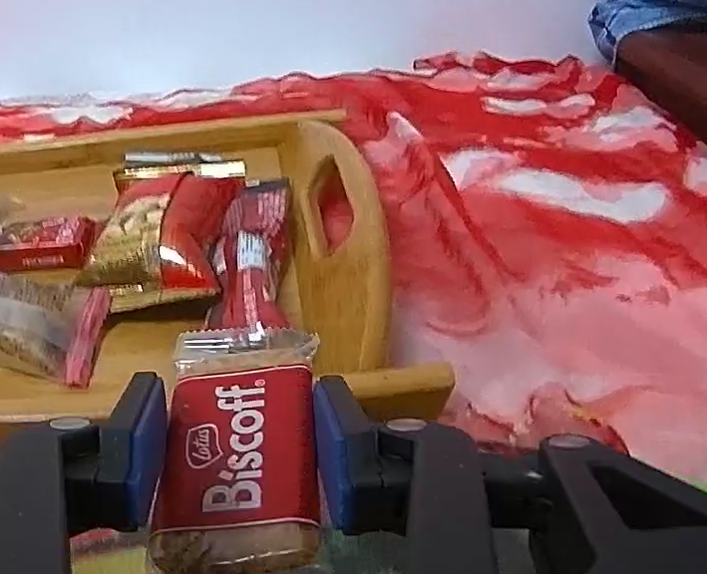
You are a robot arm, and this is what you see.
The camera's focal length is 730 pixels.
I want to know how far the spot at (659, 395) is from the camera.
1) 5.3 in
2) 9.9 in
3) 2.8 in
-> 2) 9.9 in
I need the depth offset of the spot at (37, 122) relative to the spot at (630, 294), please.
1) 18.5 in
2) 9.9 in
-> 2) 9.9 in
How far from the camera would you say the spot at (198, 514) is?
1) 9.8 in
2) 4.8 in
-> 2) 4.8 in
Could you work out the distance between the spot at (659, 395) and the spot at (198, 514)?
1) 7.4 in
2) 16.0 in
-> 1) 7.4 in
If I'm looking through this camera, how far away is the spot at (601, 500)?
1) 5.4 in
2) 3.1 in
3) 1.8 in
-> 2) 3.1 in
What's the distance to the spot at (28, 323) from the camera position?
1) 18.7 in
2) 2.7 in
3) 5.1 in
4) 9.8 in
-> 4) 9.8 in
The spot at (354, 368) is how far from the camera?
1) 9.3 in
2) 16.0 in
3) 5.4 in
-> 1) 9.3 in
